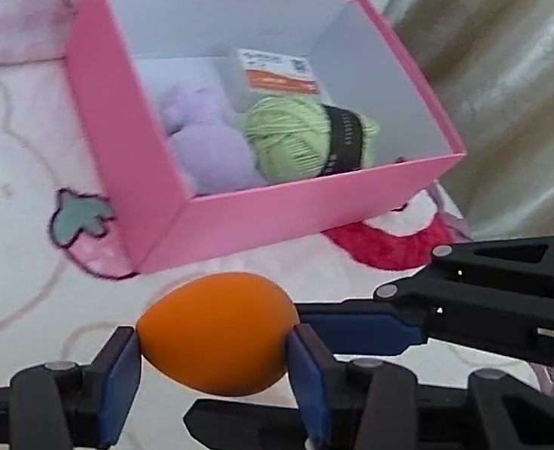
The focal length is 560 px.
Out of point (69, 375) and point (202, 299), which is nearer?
point (69, 375)

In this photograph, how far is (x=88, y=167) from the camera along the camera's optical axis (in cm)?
40.6

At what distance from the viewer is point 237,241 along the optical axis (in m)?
0.413

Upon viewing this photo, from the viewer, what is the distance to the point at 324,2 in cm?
52.0

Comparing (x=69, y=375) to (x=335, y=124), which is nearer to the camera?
(x=69, y=375)

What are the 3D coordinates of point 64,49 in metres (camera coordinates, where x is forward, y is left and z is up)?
(0.428, 0.174, 0.147)

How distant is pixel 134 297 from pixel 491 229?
23.82 inches

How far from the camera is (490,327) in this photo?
0.156 metres

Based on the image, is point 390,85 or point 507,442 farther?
point 390,85

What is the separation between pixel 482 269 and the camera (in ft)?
0.571

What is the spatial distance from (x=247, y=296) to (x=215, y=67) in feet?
1.327

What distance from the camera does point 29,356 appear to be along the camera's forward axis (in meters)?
0.320

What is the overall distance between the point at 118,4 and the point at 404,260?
0.342 meters

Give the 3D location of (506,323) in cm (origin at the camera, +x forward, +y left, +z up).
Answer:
(15.2, -6.7, -2.8)

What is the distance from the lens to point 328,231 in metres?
0.499

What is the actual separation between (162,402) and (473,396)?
0.945 ft

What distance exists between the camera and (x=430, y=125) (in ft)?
1.634
